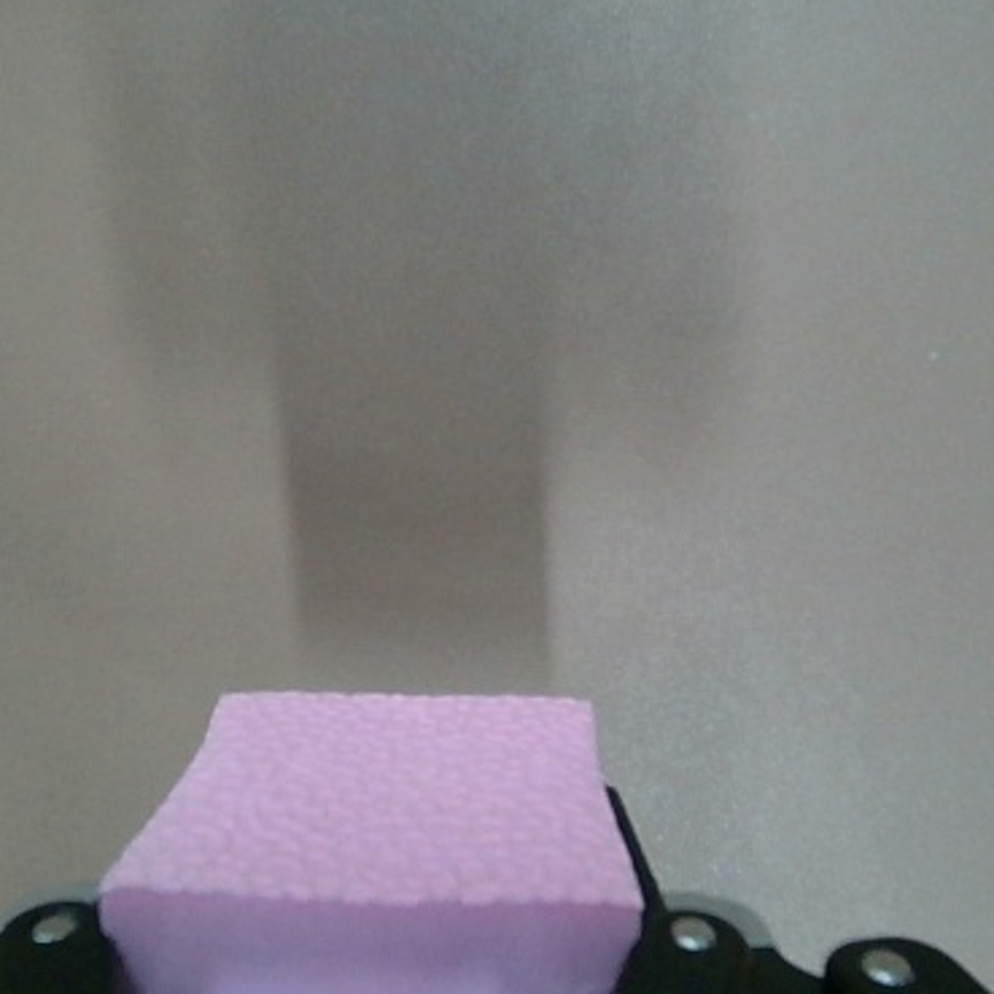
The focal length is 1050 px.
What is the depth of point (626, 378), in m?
0.246
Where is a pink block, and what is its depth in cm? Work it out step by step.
Pixel: (378, 906)
Edges: (103, 901), (639, 901)
Size in pixels = 639 − 103 = 536 px
Actual size ≈ 5.7 cm
Distance = focal length × actual size ÷ size in pixels = 1050 × 5.7 ÷ 536 = 11.2 cm
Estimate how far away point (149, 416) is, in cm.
26.1
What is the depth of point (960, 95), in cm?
23.0
